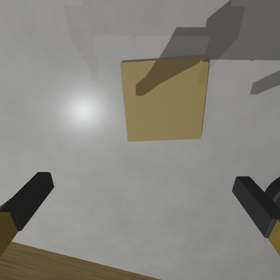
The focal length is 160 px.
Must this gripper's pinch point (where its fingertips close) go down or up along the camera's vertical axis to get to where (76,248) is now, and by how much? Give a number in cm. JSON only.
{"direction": "down", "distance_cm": 19.5}

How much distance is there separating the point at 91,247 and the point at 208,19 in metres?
0.408

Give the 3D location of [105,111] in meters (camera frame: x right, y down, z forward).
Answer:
(-0.044, -0.037, 0.207)

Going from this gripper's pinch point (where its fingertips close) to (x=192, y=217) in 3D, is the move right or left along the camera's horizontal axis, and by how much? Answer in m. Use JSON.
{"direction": "right", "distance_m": 0.091}

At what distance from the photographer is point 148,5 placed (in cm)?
16.1

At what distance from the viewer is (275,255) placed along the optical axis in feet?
1.064

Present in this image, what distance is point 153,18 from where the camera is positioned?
16.5cm

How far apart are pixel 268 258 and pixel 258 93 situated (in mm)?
345

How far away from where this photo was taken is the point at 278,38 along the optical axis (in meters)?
0.170

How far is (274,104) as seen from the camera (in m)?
0.199

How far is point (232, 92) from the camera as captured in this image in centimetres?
19.4

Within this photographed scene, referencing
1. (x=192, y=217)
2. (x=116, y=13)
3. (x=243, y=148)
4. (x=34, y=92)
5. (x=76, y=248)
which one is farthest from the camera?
(x=76, y=248)

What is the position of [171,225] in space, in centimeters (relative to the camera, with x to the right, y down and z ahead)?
(5.6, 15.4, 29.4)

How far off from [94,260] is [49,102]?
0.335 metres

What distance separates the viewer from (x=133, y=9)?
0.163 meters

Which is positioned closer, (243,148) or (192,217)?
(243,148)

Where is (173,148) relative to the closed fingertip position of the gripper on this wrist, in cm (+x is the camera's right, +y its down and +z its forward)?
(4.5, -1.3, 13.1)

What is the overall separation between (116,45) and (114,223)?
11.08 inches

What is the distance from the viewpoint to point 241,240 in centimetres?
30.7

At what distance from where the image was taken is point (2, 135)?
0.225 meters

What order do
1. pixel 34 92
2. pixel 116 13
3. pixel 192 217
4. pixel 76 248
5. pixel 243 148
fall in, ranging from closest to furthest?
1. pixel 116 13
2. pixel 34 92
3. pixel 243 148
4. pixel 192 217
5. pixel 76 248

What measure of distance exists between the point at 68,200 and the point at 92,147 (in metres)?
0.115

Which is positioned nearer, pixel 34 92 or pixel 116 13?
pixel 116 13

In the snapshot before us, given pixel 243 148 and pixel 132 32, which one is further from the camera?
pixel 243 148

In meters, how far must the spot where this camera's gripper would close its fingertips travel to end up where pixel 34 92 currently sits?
0.186

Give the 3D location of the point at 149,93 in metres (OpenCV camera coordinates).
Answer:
(0.011, -0.055, 0.190)

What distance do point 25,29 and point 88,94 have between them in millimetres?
89
